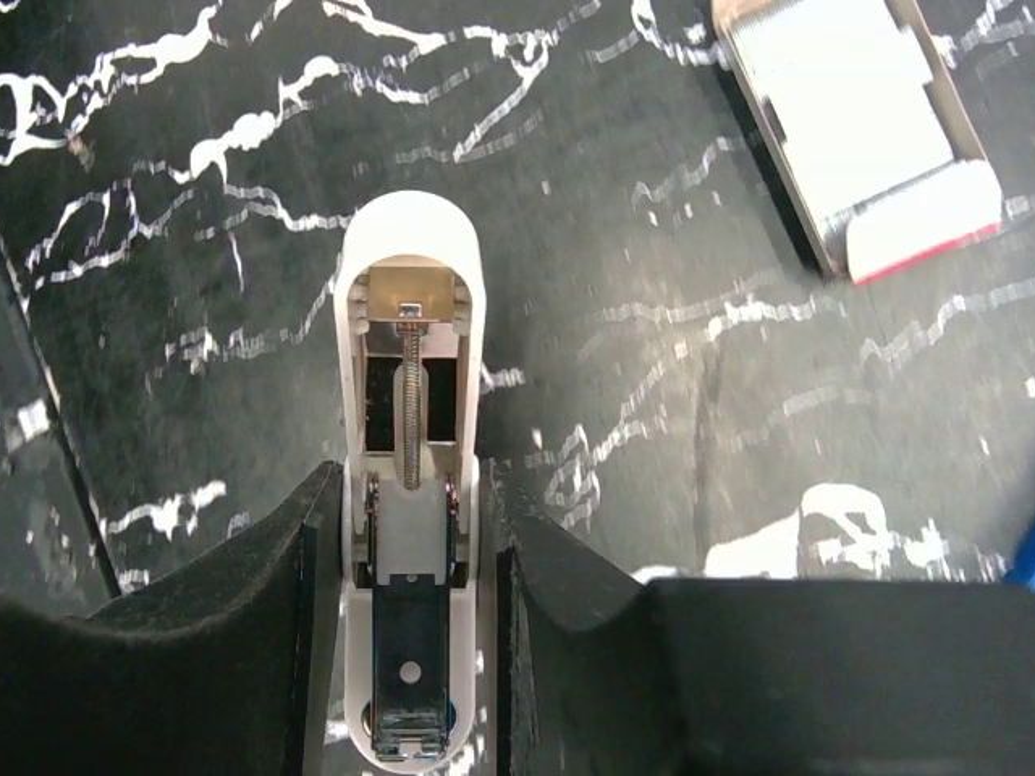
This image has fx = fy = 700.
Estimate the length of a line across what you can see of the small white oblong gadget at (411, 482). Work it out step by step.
Real size ≈ 2.4 cm
Endpoints: (345, 482), (477, 482)
Apparent size = 477 − 345 = 132 px
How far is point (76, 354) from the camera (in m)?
0.216
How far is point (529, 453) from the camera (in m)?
0.194
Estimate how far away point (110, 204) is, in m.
0.212
